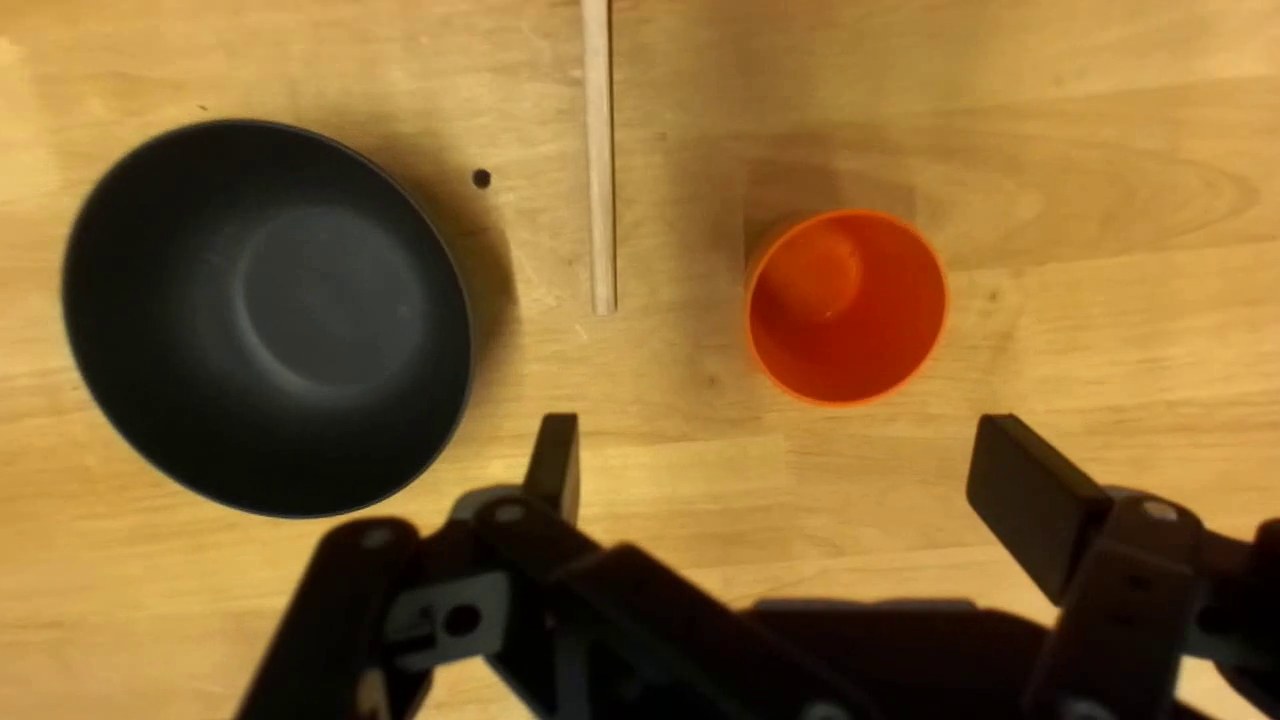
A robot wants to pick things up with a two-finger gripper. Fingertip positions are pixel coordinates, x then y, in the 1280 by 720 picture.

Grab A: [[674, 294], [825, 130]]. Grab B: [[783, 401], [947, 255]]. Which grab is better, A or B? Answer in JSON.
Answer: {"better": "B", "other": "slips"}

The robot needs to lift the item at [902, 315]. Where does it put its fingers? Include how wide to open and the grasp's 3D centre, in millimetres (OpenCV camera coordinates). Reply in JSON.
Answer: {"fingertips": [[743, 344], [883, 207]], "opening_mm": 90, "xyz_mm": [80, -40, 346]}

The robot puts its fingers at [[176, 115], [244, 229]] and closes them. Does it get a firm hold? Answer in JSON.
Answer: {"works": true}

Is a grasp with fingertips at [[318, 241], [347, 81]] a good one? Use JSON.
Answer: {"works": true}

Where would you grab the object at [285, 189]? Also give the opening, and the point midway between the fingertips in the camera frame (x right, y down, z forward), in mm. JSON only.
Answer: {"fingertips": [[282, 245], [309, 77]], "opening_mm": 72, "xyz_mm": [-146, -84, 310]}

